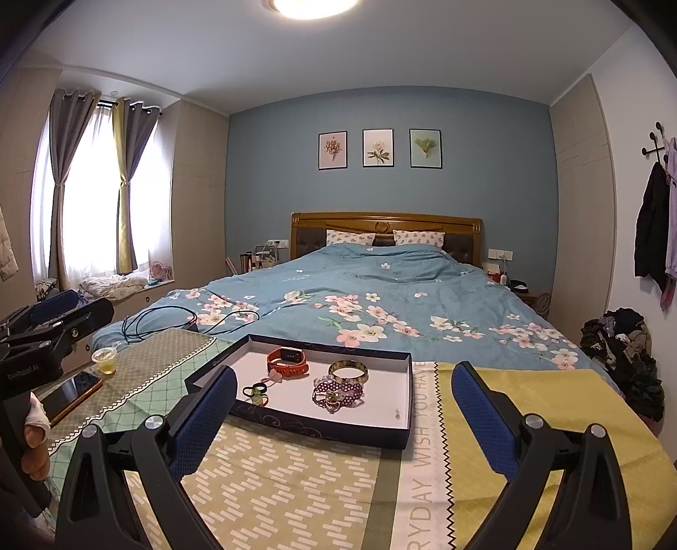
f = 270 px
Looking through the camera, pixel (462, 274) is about 170.4 centimetres away.
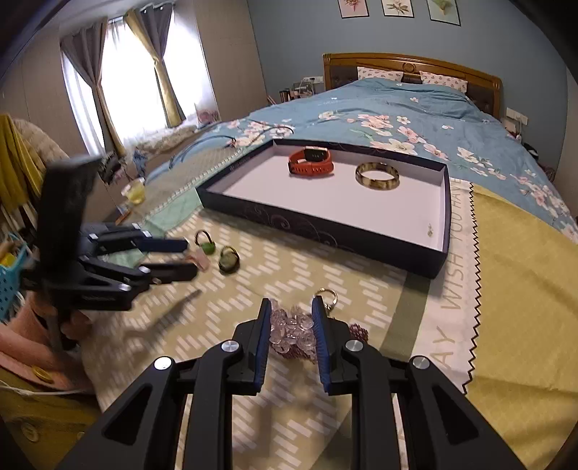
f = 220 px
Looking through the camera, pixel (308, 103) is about 113.2 centimetres away.
